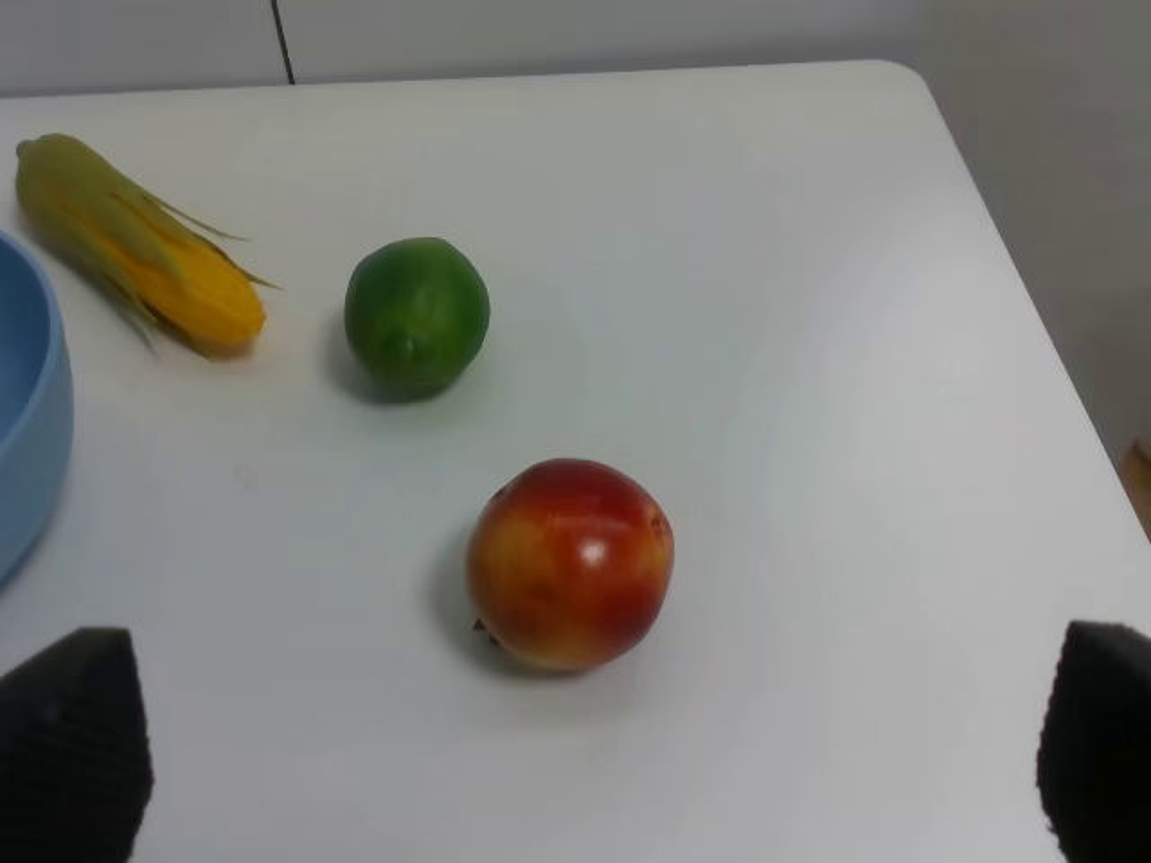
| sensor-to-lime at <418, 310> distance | 47.7 cm. |
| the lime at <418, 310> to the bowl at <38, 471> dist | 16.1 cm. |
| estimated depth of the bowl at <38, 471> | 40.7 cm. |
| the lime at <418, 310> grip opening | 6.6 cm. |
